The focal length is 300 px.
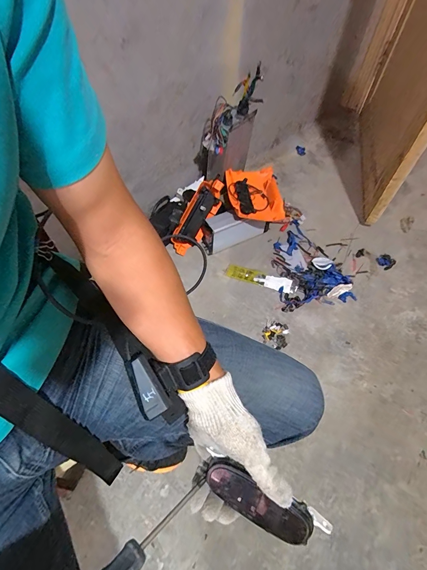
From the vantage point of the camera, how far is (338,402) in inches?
32.16

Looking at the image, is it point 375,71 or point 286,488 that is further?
point 375,71

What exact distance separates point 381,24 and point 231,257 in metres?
1.251

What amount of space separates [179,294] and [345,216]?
1.139 m

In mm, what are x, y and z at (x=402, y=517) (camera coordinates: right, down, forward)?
(421, 517, 678)

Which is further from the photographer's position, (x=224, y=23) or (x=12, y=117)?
(x=224, y=23)

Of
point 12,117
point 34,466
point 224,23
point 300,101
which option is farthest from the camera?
point 300,101

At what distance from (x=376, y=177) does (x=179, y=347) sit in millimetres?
1346

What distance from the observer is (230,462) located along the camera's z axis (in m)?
0.363

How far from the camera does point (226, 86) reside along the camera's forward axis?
953mm

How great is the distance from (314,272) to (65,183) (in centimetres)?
93.7

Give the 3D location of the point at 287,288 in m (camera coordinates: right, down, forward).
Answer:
(0.243, 0.011, 1.004)

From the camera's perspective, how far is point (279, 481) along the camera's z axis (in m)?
0.330

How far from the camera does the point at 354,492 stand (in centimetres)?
70.4

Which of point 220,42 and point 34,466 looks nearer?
point 34,466

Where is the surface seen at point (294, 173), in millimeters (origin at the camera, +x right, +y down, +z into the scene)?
(392, -542, 1479)

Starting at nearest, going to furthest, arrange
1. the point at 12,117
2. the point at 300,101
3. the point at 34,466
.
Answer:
the point at 12,117 → the point at 34,466 → the point at 300,101

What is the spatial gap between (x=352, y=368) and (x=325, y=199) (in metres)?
0.784

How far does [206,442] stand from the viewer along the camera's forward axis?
1.202ft

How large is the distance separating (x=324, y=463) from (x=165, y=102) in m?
1.028

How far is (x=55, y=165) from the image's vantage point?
23.0 centimetres

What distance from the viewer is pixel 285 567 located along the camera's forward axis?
0.628 meters

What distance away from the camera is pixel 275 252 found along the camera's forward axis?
3.643 feet
